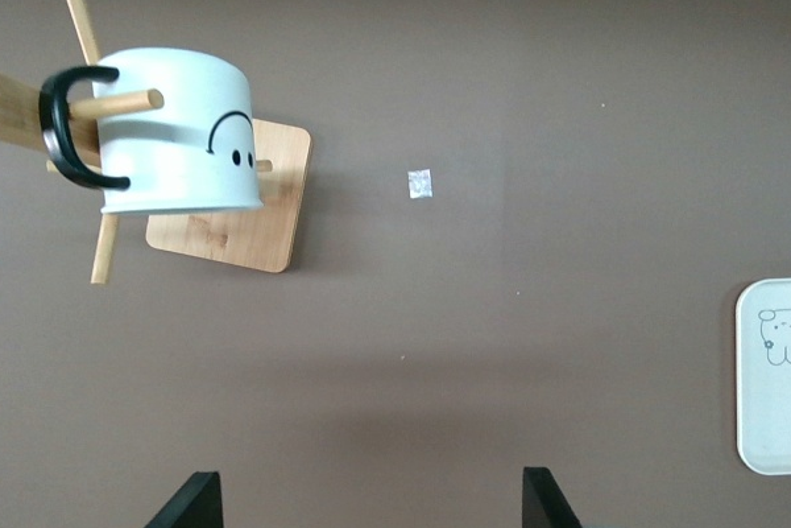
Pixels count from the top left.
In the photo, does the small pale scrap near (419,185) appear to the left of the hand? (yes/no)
No

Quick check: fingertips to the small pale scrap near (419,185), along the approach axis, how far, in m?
0.411

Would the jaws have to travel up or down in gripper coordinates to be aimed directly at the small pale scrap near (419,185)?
up

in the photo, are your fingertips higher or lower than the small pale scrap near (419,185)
Lower

